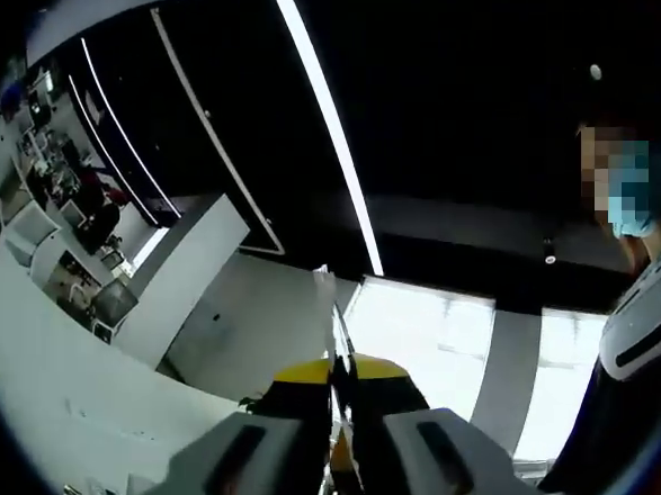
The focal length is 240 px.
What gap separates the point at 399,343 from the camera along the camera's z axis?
2379 millimetres

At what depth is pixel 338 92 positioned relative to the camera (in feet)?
5.027

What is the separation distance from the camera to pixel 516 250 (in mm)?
1794

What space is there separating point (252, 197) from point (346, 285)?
1.683 meters

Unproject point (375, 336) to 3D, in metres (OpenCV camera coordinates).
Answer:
(0.508, 1.015, 2.529)

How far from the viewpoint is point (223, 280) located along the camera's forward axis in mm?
3757

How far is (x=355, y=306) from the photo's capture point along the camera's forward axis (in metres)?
2.880

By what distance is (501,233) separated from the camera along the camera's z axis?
1.768 meters

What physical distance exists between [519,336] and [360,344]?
72.02 inches

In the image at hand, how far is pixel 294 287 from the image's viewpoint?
328.4cm

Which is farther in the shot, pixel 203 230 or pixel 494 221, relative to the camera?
pixel 203 230

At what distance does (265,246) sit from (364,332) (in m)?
2.160

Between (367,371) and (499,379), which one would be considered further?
(499,379)

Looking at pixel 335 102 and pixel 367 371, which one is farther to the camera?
pixel 335 102

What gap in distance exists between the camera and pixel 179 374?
104.93 inches

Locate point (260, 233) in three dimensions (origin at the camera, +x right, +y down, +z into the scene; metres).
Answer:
(-1.085, -0.218, 3.583)

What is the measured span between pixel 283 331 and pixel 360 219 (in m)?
1.739

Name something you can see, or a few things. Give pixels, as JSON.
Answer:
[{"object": "white slotted shell", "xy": [643, 336]}]
